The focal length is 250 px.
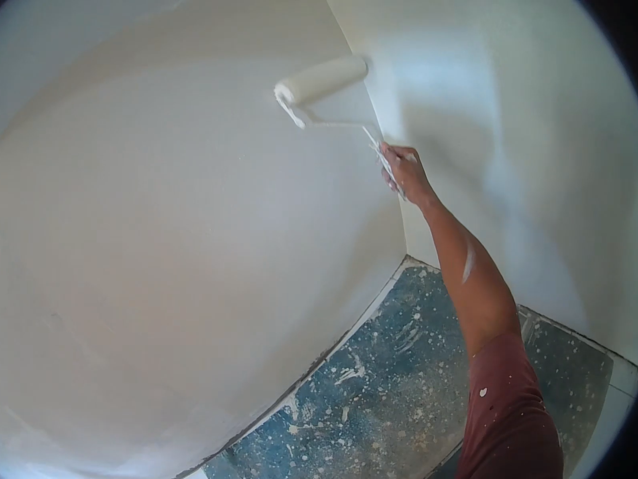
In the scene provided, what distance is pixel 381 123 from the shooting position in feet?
1.975

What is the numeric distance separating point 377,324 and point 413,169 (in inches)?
21.40

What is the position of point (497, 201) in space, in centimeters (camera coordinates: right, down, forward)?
(48.2, -10.5, 52.5)

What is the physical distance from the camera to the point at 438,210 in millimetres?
389

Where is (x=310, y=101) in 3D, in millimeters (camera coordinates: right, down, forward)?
(-11, -266, 420)

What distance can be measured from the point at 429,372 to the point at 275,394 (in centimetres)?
47.3

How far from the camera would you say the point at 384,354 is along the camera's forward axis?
69.0 centimetres

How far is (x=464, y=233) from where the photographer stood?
349 mm

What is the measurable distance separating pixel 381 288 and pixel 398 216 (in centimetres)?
26.6

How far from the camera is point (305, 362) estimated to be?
2.284 ft

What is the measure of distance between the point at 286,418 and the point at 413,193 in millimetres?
725

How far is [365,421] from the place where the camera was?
1.806 feet

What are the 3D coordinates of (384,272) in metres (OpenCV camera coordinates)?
(0.236, 0.117, 0.851)

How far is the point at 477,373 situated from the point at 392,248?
636 mm

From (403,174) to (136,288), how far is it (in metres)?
0.522

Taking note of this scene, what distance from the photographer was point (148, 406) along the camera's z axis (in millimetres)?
362

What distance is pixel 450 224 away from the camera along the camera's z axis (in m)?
0.360

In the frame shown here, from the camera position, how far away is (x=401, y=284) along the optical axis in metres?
0.851
